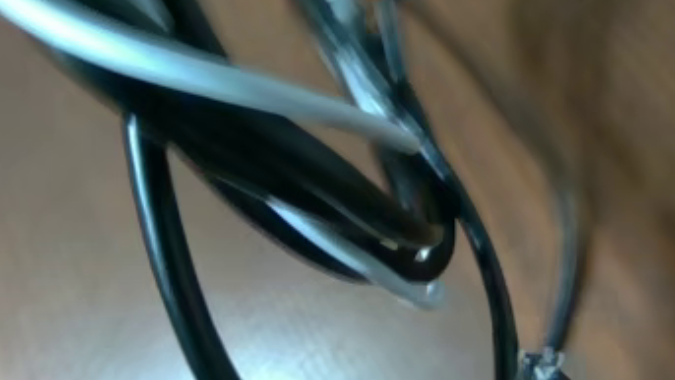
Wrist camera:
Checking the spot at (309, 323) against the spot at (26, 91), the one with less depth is the spot at (309, 323).
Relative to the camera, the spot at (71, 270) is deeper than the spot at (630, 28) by two inches.
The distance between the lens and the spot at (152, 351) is nine inches.
